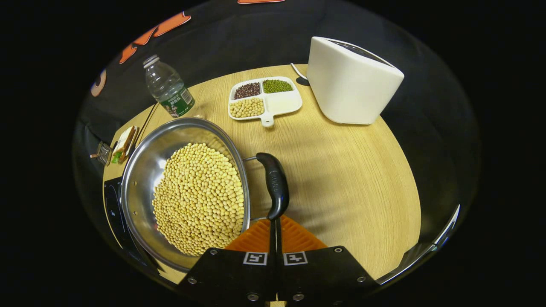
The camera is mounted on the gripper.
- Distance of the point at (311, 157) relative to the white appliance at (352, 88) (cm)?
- 13.3 cm
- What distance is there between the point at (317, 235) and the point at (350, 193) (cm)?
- 8.2 cm
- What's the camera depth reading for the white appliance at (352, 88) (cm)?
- 14.4 cm
